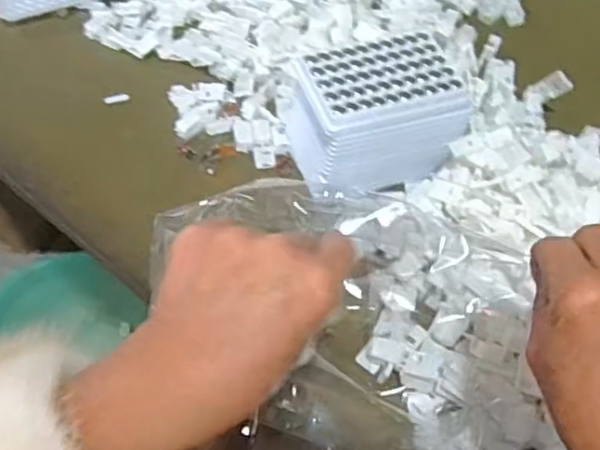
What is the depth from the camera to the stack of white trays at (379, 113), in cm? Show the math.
Edges: (285, 113), (471, 113)
True span across the view: about 16.5 cm
Apparent span = 471 - 285 = 186 px
Focal length: about 640 px
Distance = focal length * true span / apparent span = 640 * 16.5 / 186 = 56.8 cm
